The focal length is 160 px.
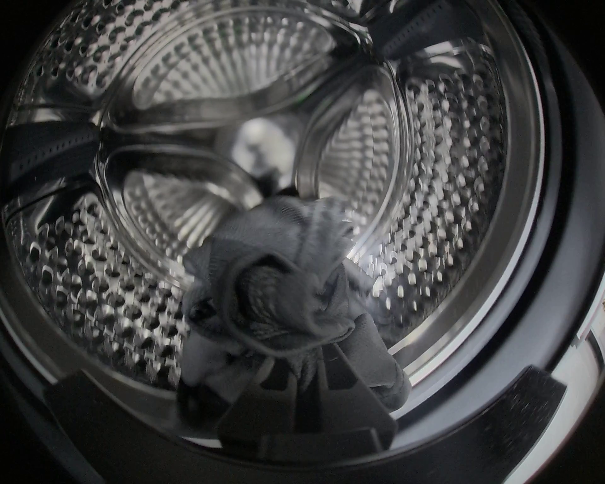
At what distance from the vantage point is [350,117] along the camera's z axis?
0.197 metres

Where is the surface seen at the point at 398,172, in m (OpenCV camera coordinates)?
(0.175, -0.125, 0.258)

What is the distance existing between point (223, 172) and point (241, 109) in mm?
77

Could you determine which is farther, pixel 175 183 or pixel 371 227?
pixel 371 227

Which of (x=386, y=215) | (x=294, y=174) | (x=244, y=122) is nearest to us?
(x=244, y=122)

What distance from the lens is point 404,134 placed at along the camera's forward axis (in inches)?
8.59

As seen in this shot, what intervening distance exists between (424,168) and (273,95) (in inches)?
9.38

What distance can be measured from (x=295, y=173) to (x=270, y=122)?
69mm

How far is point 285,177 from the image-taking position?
0.646 ft

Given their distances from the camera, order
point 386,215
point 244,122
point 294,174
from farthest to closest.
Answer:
point 386,215 > point 294,174 > point 244,122

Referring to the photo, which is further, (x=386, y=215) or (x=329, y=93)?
(x=386, y=215)

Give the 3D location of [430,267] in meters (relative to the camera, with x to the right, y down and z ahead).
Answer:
(0.182, 0.037, 0.193)

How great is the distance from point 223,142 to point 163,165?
0.296 feet

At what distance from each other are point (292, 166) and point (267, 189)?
1.65 inches

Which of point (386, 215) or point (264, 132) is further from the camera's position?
point (386, 215)

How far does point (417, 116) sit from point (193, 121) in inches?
12.23

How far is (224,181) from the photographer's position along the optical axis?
0.183m

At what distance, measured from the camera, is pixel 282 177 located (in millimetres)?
196

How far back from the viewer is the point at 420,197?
0.220 metres

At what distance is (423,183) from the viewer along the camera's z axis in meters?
0.213

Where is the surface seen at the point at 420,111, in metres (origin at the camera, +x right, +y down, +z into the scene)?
(0.178, -0.196, 0.169)

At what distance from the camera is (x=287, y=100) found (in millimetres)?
155

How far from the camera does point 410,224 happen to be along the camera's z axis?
0.776ft
